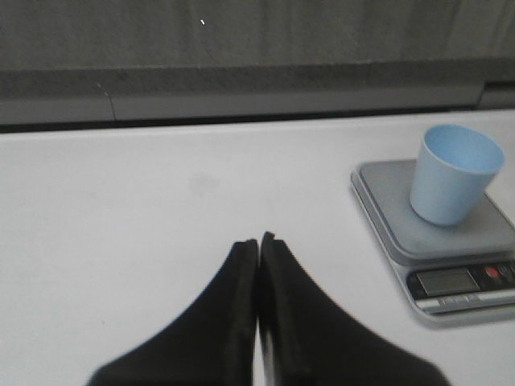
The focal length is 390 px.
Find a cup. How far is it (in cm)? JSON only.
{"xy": [460, 160], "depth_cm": 42.4}
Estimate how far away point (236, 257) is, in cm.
11.0
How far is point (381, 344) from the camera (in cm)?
6.6
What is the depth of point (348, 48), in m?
0.607
